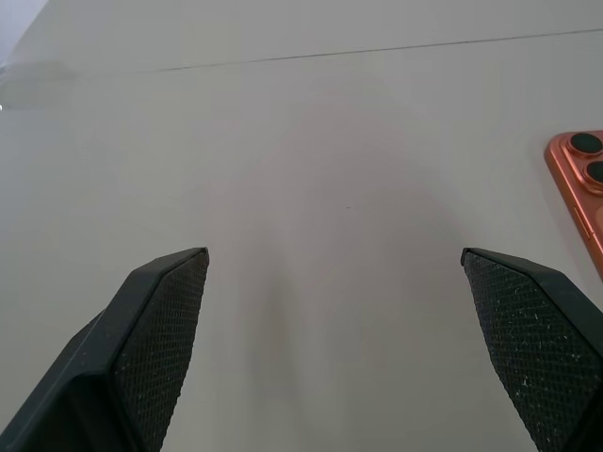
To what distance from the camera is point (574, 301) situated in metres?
0.07

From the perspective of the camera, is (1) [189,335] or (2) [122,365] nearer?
(2) [122,365]

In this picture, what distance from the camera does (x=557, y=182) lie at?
19.1cm

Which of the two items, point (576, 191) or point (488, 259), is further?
point (576, 191)

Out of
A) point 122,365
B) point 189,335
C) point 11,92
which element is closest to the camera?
point 122,365

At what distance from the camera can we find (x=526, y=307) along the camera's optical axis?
0.241 feet

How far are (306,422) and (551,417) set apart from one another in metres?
0.08

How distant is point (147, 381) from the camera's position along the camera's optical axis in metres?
0.06

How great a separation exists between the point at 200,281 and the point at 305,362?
0.06m

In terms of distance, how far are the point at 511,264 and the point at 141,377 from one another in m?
0.08

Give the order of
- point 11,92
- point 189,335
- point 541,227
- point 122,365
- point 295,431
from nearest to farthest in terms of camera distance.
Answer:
1. point 122,365
2. point 189,335
3. point 295,431
4. point 541,227
5. point 11,92

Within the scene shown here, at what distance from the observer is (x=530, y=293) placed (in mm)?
72

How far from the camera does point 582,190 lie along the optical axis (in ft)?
0.58

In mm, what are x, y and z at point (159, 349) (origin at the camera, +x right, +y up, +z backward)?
(-26, -23, -68)

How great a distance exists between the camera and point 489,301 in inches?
3.45

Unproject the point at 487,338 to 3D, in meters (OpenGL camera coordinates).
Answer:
(0.045, -0.027, -0.089)

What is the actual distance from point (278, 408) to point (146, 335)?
0.08 m

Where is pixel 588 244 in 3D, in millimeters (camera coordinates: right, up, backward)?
(131, -8, -167)

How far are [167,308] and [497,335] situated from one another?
7.2 centimetres

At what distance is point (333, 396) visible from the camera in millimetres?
128

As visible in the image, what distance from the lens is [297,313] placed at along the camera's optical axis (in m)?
0.15

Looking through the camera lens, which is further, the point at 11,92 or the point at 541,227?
the point at 11,92

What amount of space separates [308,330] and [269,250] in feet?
0.14
